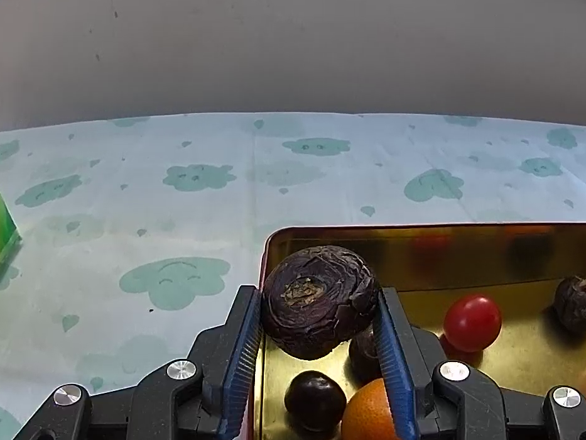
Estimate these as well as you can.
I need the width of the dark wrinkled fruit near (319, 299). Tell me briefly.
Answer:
Just about 0.037 m.
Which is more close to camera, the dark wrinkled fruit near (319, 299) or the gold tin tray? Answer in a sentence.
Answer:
The dark wrinkled fruit is in front.
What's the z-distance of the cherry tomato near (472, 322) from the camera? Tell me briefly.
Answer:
0.172 m.
